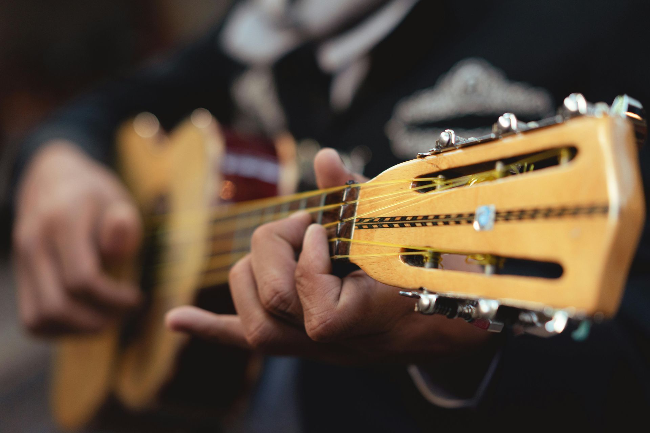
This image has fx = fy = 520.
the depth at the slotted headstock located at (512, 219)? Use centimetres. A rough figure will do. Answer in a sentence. Relative to the camera, the slotted headstock located at (512, 219) sits at a depth of 23 centimeters.
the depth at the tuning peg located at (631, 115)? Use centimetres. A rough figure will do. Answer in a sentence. Relative to the camera, the tuning peg located at (631, 115) sits at a depth of 22 centimeters.
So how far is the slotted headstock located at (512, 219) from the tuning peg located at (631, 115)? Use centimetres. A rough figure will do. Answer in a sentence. The Euclidean distance from the slotted headstock located at (512, 219) to the tuning peg located at (631, 115) measures 6 centimeters.
